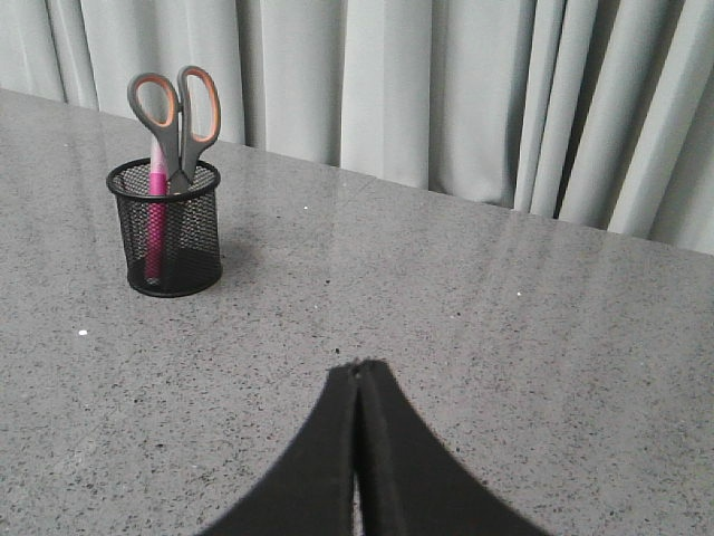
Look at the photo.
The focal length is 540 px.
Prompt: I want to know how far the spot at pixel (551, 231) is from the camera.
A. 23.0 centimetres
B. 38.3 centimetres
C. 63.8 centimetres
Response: C

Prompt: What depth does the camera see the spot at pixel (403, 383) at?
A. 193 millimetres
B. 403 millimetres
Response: B

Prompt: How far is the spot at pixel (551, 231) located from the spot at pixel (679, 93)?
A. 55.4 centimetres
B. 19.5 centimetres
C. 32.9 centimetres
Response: B

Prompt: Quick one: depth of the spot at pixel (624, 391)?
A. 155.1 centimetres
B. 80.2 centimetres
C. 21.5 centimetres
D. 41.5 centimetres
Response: D

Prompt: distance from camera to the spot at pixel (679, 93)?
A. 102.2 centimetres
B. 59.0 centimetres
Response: B

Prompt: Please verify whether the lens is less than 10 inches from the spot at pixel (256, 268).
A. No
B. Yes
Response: A

